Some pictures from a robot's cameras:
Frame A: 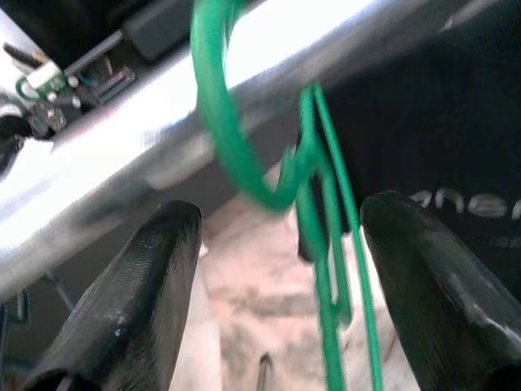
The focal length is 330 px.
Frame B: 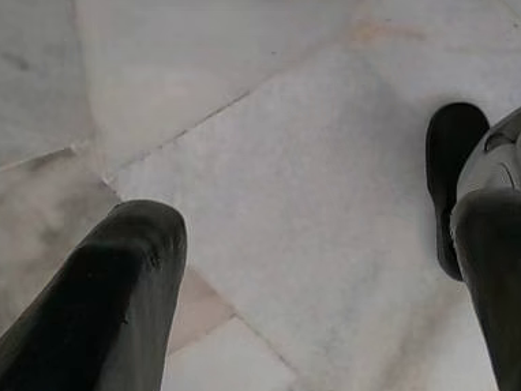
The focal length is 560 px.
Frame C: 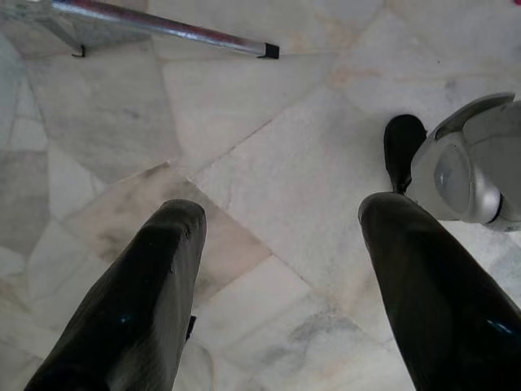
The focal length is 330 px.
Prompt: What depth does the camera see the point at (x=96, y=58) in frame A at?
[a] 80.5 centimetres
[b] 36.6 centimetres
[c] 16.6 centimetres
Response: [a]

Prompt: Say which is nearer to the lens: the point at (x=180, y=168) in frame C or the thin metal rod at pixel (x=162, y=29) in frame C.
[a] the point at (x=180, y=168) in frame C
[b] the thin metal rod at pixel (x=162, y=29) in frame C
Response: [b]

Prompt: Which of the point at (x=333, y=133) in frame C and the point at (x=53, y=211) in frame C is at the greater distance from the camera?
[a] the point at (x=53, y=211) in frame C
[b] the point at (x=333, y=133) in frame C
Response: [a]

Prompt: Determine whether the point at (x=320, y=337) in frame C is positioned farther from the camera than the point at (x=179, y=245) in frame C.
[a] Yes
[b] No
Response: [a]

